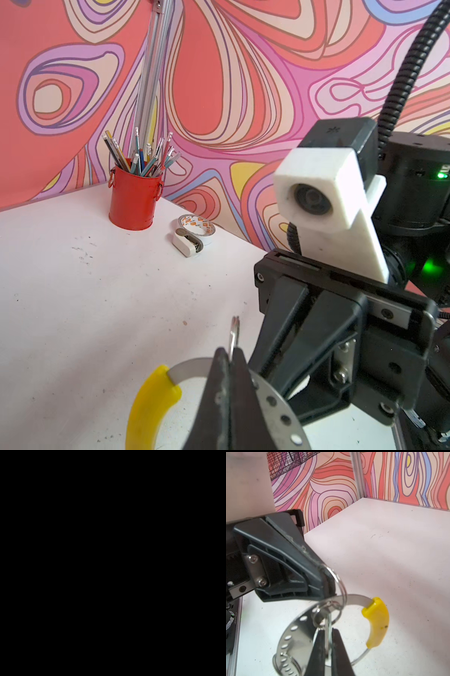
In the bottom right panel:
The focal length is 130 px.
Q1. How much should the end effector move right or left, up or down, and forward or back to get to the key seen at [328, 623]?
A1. right by 0.3 centimetres / up by 1.3 centimetres / back by 0.0 centimetres

